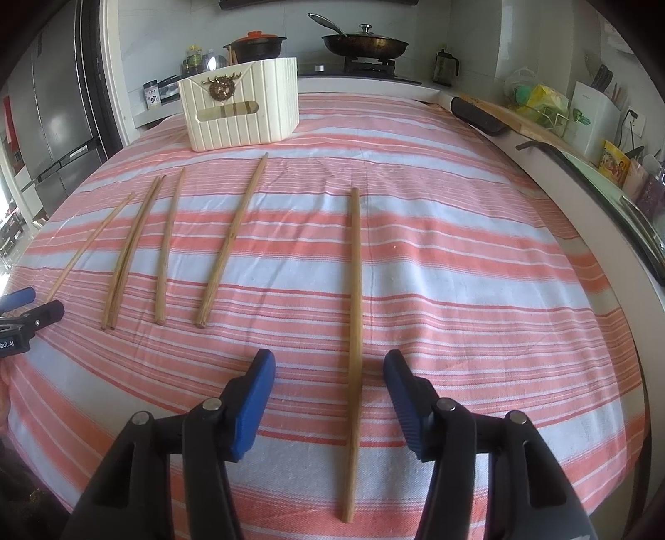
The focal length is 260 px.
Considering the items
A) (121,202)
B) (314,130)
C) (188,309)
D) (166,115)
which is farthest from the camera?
(166,115)

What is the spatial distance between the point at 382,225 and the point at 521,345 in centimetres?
13.0

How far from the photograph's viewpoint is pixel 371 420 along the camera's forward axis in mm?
101

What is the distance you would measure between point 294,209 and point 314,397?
14.8cm

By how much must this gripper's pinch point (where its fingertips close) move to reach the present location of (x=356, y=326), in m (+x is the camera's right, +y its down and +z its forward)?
(0.014, -0.016, 0.005)

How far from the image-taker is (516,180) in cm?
26.5

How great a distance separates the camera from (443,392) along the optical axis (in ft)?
0.354

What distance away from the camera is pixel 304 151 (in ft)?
0.907

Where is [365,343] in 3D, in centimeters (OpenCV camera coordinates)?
(1.9, 2.9, 12.8)

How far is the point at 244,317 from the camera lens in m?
0.137

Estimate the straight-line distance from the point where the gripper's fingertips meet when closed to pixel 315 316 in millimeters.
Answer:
24

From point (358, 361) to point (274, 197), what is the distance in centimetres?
16.0

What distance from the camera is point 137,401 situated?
99mm

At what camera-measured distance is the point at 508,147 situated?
11.68 inches

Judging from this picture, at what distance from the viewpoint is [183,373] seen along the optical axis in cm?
11.3

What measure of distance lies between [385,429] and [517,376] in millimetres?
84

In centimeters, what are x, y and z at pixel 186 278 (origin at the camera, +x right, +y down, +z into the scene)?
(-9.6, -0.6, 15.5)

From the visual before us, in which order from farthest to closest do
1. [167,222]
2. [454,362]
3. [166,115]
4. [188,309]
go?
[166,115], [167,222], [188,309], [454,362]

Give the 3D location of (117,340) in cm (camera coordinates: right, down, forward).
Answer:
(-13.7, 3.5, 12.1)

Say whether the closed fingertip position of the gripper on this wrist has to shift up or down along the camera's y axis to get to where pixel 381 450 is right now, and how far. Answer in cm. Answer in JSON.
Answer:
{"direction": "down", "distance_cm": 3.4}

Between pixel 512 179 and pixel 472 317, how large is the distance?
0.271 meters

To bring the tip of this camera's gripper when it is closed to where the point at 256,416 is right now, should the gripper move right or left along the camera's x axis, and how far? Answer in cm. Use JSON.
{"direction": "left", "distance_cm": 2.7}

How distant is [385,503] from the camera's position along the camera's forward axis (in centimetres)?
7.5

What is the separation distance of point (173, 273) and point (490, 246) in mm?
243

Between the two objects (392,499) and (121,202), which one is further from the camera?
(121,202)

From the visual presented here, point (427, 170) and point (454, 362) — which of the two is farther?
point (427, 170)

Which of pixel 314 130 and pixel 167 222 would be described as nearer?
pixel 167 222
